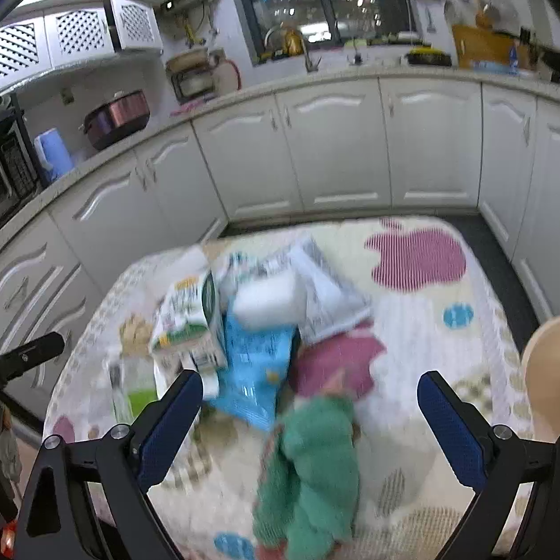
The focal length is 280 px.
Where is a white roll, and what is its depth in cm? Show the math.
Location: (267, 303)
Edge pixels: (232, 303), (305, 297)
Apparent span = √((305 - 232)² + (303 - 297)²) = 73 px
Actual span ≈ 6.4 cm
Depth = focal length × actual span / apparent span = 280 × 6.4 / 73 = 24.5 cm
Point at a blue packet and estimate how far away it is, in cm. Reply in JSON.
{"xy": [254, 361], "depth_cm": 20.5}
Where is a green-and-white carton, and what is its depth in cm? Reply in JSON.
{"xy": [189, 316], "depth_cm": 18.6}
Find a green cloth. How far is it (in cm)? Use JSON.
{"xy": [316, 463], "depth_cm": 14.3}
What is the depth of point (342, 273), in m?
0.317
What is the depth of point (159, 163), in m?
0.941
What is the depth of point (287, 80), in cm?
91.1
